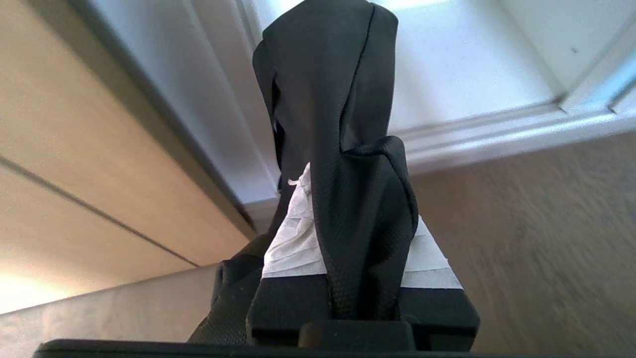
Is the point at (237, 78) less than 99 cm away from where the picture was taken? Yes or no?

Yes

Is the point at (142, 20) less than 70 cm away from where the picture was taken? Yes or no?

Yes

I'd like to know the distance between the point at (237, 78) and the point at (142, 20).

138 mm

